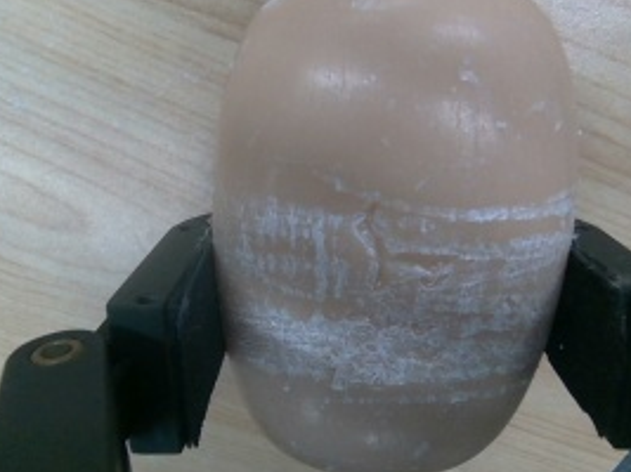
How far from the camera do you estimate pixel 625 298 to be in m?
0.07

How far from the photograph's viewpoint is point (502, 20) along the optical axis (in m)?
0.07

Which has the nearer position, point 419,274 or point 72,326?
point 419,274

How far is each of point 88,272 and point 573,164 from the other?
0.10 meters

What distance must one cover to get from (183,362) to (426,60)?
0.168 ft

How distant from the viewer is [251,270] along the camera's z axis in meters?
0.08

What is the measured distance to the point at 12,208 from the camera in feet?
0.38

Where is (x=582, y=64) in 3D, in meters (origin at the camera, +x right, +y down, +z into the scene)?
(0.051, -0.033, 0.095)

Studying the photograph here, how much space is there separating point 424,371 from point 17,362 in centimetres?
5.6

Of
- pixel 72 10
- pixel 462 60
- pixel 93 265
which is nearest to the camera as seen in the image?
pixel 462 60

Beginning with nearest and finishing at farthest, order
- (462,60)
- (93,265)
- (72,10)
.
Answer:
1. (462,60)
2. (72,10)
3. (93,265)

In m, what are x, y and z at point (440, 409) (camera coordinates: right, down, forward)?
(0.020, 0.028, 0.081)

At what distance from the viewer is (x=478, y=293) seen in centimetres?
7.4

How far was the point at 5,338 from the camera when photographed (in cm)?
12.9

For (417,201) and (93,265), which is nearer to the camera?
(417,201)

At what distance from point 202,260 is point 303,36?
0.04m

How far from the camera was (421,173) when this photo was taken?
0.07 meters

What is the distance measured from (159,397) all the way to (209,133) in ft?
0.18

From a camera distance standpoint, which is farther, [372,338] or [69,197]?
[69,197]

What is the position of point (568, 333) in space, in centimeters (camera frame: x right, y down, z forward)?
(4.2, 1.6, 8.3)

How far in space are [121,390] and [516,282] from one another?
57 mm

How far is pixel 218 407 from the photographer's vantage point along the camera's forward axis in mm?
133

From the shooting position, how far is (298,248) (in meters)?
0.07
